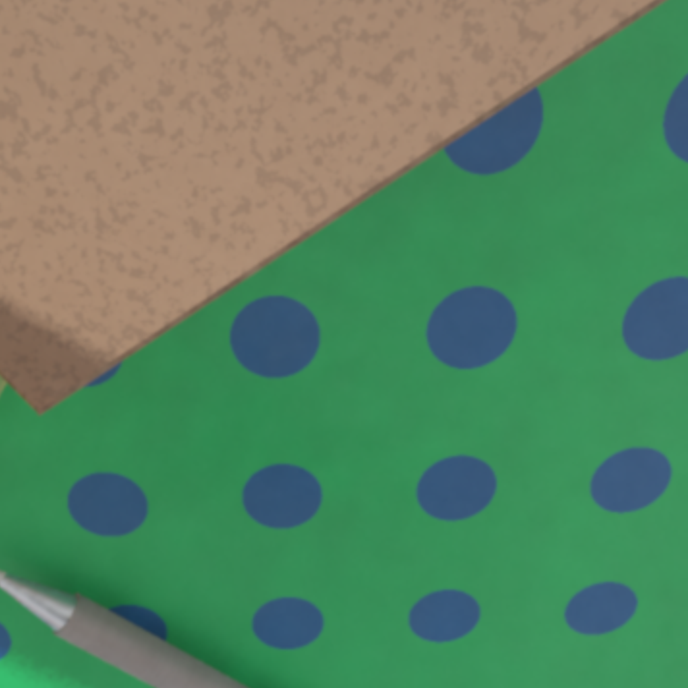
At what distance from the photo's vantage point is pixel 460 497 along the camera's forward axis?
0.16 m

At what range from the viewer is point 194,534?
16.0 centimetres

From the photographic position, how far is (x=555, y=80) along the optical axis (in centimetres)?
12.9

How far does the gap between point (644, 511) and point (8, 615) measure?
14.1cm

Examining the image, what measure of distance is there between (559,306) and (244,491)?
7.0cm

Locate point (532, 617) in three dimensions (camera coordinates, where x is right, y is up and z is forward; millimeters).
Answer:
(43, -63, 179)

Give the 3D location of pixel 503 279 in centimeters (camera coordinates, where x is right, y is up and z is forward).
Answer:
(2.8, 1.1, 14.2)

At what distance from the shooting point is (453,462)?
15.8 centimetres

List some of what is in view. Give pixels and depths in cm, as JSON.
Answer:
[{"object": "box", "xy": [171, 60], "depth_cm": 6.4}, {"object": "pen", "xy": [163, 665], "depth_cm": 16.4}]

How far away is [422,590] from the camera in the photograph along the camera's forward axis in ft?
0.57

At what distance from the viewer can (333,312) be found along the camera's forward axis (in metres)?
0.14

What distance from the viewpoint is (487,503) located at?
16.4 centimetres

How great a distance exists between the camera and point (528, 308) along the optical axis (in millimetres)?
145

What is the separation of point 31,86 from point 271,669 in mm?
153
